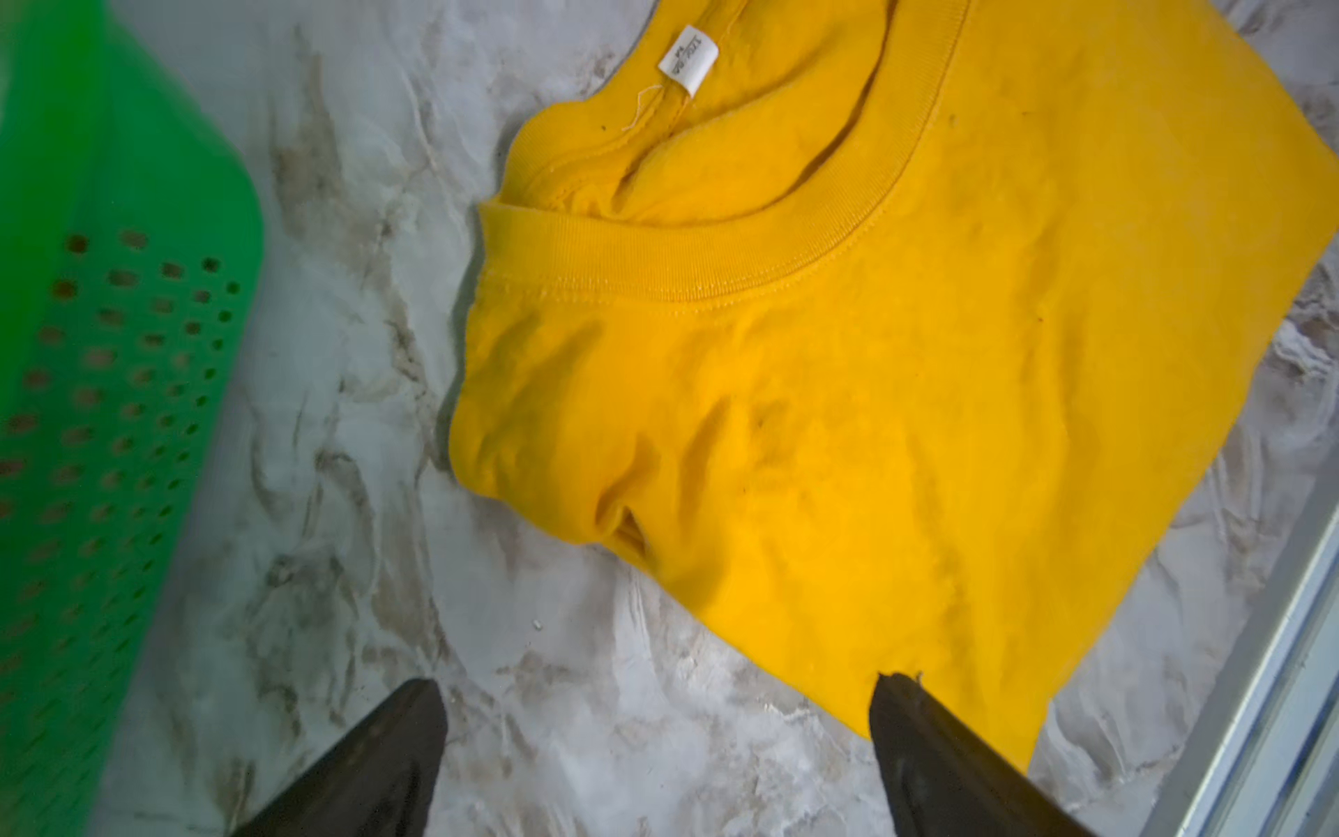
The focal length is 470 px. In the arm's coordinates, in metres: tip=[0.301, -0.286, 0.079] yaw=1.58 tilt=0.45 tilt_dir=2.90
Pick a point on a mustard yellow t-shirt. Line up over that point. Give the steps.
Mustard yellow t-shirt: at (881, 303)
Going straight down, the gripper lands at: (640, 583)
Gap right in the picture ≈ 0.080 m
Gap up in the picture ≈ 0.088 m
Picture right, in the arm's axes = (cos(yaw), sin(yaw)) = (cos(1.58), sin(1.58)) = (-0.009, 1.000)
Picture up, in the arm's axes = (-sin(yaw), cos(yaw)) = (-1.000, -0.009)
Move = gap right × picture right + gap up × picture up = 0.080 × (-0.009, 1.000) + 0.088 × (-1.000, -0.009) = (-0.089, 0.079) m
New position = tip + move = (0.301, -0.286) + (-0.089, 0.079) = (0.212, -0.207) m
Distance to move = √((-0.089)² + 0.079²) = 0.119 m
Already lined up (within 0.02 m)? 0.119 ≥ 0.02, so no
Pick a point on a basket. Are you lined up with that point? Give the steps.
Basket: at (127, 199)
Going straight down, the gripper lands at: (640, 583)
Gap right in the picture ≈ -0.099 m
Gap up in the picture ≈ 0.092 m
Picture right, in the arm's axes = (cos(yaw), sin(yaw)) = (cos(1.58), sin(1.58)) = (-0.009, 1.000)
Picture up, in the arm's axes = (-sin(yaw), cos(yaw)) = (-1.000, -0.009)
Move = gap right × picture right + gap up × picture up = -0.099 × (-0.009, 1.000) + 0.092 × (-1.000, -0.009) = (-0.091, -0.100) m
New position = tip + move = (0.301, -0.286) + (-0.091, -0.100) = (0.210, -0.386) m
Distance to move = √((-0.091)² + (-0.100)²) = 0.135 m
Lined up (within 0.02 m)? 0.135 ≥ 0.02, so no
